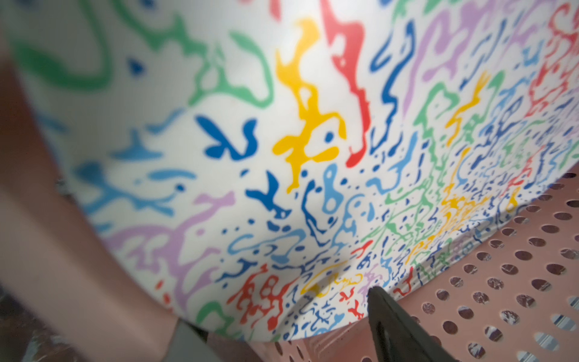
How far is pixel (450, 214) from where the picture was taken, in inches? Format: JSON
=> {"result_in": 5.4}
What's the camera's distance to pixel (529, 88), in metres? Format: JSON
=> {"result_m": 0.086}
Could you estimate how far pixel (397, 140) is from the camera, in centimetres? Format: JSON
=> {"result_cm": 7.9}
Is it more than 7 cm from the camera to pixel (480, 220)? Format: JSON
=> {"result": true}
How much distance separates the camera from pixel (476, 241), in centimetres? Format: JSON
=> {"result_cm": 16.8}
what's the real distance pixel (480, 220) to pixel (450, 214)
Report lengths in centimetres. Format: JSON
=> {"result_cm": 5.2}
